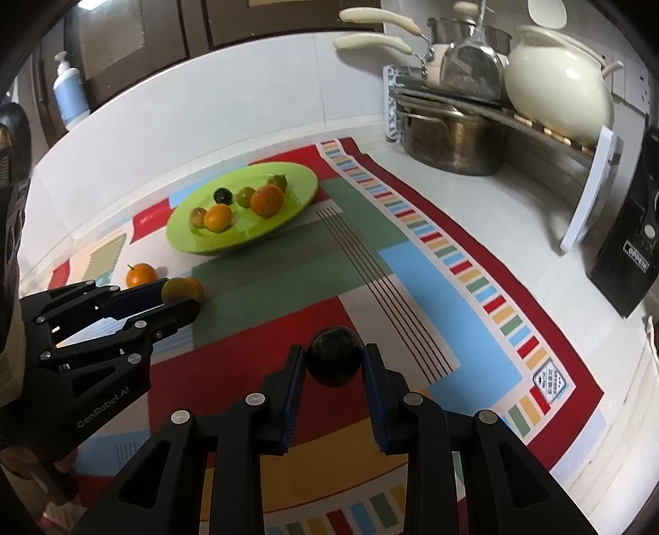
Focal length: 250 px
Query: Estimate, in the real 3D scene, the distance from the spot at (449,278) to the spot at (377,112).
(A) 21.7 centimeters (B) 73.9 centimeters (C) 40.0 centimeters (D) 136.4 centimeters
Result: C
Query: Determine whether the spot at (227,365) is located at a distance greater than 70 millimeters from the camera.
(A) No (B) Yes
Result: B
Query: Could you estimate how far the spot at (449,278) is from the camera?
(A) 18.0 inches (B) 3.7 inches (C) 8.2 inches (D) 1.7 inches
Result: C
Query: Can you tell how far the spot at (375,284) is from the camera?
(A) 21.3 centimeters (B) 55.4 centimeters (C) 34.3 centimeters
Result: A
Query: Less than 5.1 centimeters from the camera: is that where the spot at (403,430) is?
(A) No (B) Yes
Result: A
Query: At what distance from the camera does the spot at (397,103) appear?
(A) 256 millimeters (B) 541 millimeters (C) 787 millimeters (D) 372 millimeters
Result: D
